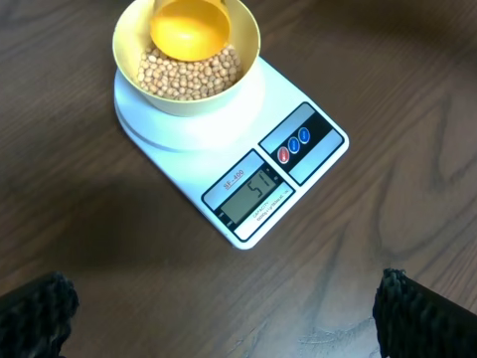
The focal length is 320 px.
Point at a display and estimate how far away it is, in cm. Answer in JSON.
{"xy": [259, 185], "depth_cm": 28.9}
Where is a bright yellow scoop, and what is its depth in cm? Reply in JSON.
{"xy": [191, 21], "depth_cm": 26.3}
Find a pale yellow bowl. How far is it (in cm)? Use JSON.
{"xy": [131, 35], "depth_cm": 27.9}
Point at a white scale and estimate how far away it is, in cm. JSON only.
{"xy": [243, 155], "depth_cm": 29.3}
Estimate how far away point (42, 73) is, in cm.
34.4
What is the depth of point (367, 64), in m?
0.356
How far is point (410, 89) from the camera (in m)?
0.347
